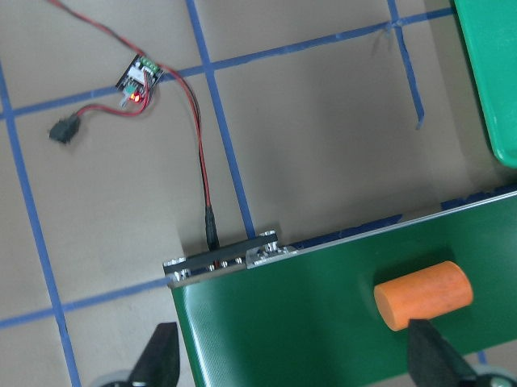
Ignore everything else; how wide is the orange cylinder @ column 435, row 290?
4.6 cm.
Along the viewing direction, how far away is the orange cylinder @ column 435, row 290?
36.3 cm.
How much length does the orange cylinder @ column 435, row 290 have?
8.9 cm.
